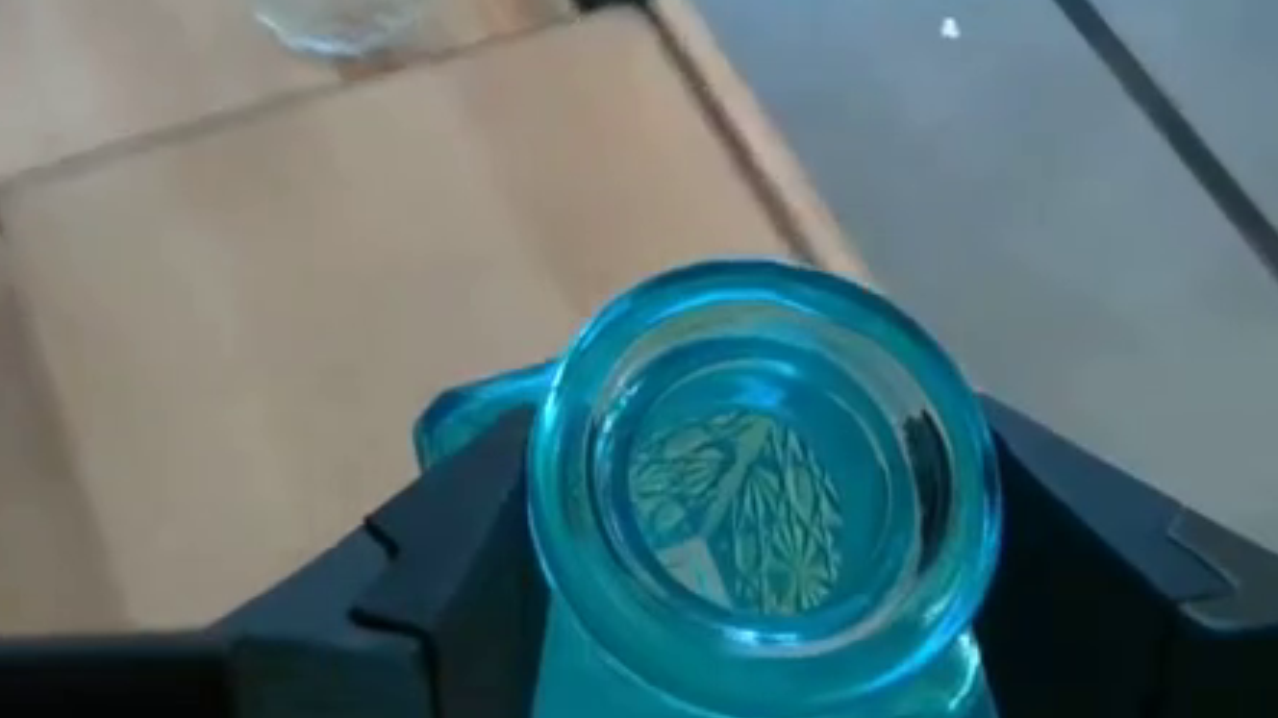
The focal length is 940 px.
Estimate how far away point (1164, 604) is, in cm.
6.1
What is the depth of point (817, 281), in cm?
9.3
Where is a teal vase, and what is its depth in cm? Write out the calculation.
Location: (768, 511)
Opposite edges: (553, 597), (994, 461)
Span in the image = √((994 - 553)² + (597 - 461)²) = 461 px
True span ≈ 4.1 cm
Depth = focal length × true span / span in the image = 940 × 4.1 / 461 = 8.4 cm
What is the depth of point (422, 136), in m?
0.28
